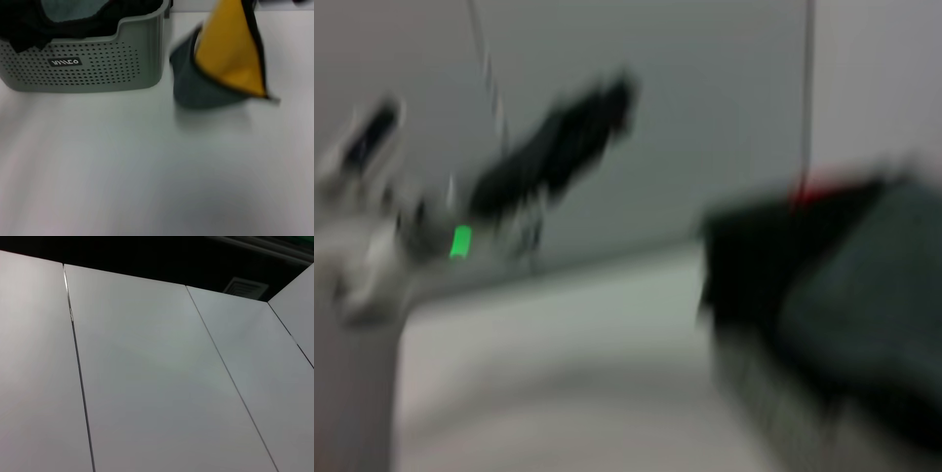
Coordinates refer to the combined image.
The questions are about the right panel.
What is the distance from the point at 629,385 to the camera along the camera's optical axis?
2.087 feet

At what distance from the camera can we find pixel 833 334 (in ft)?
1.425

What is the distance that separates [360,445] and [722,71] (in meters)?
0.757

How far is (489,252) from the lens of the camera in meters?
0.847

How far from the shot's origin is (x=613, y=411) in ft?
1.995

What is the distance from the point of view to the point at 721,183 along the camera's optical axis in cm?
87.1

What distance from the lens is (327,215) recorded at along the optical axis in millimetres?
775

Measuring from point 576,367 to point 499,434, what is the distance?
0.349ft

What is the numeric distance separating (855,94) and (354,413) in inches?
32.26

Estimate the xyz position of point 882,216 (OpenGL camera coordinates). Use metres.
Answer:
(0.205, 0.016, -0.503)

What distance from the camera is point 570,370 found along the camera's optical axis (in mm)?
662

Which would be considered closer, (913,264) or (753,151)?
(913,264)

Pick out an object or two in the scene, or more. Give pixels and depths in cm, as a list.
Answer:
- box [839, 327]: 43.9 cm

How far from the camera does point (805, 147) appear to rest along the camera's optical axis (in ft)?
2.852

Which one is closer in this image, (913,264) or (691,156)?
(913,264)

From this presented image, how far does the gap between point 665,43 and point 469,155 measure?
0.275 meters

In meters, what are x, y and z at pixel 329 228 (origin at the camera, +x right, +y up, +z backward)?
(-0.371, 0.009, -0.783)

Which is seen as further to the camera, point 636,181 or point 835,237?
point 636,181
